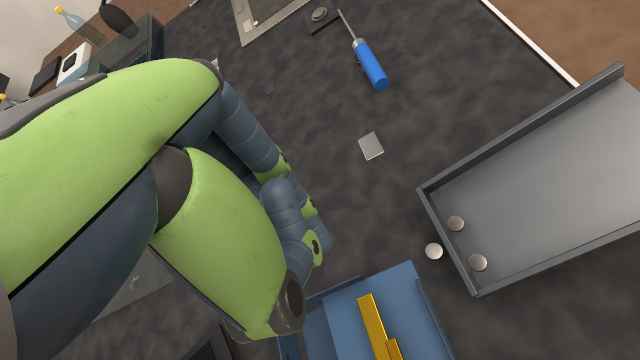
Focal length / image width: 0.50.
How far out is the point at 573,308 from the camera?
0.439 meters

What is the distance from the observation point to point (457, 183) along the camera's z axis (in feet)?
1.767

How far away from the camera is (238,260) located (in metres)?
0.086

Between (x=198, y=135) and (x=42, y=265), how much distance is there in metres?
0.054

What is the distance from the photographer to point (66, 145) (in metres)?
0.058

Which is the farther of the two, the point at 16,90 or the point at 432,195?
the point at 16,90

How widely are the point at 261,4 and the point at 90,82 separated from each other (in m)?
1.164

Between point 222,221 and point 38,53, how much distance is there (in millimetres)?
2914

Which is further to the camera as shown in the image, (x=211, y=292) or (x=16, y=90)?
(x=16, y=90)

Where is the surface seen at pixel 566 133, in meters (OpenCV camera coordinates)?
(0.343, -0.065, 0.460)

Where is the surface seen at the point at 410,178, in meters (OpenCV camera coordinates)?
(0.169, -0.003, 0.618)

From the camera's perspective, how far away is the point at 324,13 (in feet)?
2.996

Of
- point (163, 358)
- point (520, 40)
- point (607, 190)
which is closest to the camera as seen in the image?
point (607, 190)

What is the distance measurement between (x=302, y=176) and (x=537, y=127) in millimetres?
443

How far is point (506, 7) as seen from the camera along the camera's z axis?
0.687 meters

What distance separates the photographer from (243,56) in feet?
3.412

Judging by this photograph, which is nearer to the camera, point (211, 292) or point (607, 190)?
point (211, 292)

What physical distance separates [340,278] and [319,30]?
0.671 meters

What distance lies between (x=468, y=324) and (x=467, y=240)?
0.121 metres

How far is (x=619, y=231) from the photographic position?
36.9 cm

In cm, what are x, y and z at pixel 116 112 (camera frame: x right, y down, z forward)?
(-4.3, -1.4, 7.0)

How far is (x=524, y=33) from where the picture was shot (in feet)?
2.115

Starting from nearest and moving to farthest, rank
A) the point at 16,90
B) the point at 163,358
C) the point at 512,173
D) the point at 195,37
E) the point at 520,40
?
the point at 512,173 < the point at 520,40 < the point at 163,358 < the point at 195,37 < the point at 16,90
